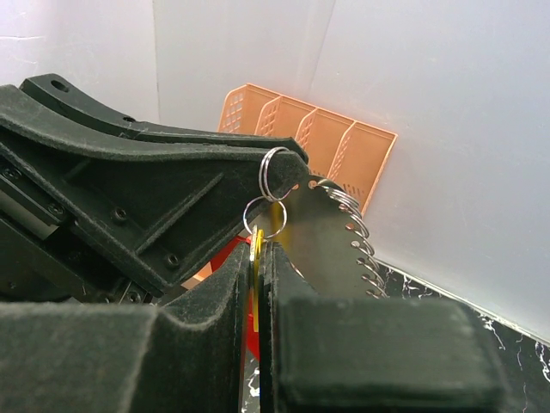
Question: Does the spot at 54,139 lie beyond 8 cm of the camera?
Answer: yes

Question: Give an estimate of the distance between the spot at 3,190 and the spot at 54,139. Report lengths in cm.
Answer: Approximately 2.6 cm.

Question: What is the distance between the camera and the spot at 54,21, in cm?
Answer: 60.7 cm.

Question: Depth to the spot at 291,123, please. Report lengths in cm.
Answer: Its depth is about 69.3 cm.

